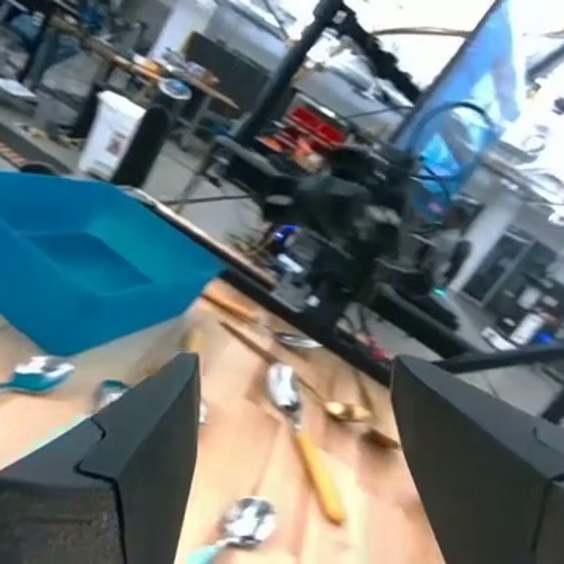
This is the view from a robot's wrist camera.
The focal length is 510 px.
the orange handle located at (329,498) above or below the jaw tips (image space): below
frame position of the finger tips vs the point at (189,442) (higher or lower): higher
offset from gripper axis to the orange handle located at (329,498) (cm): right: 5 / down: 25
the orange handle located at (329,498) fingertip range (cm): 35
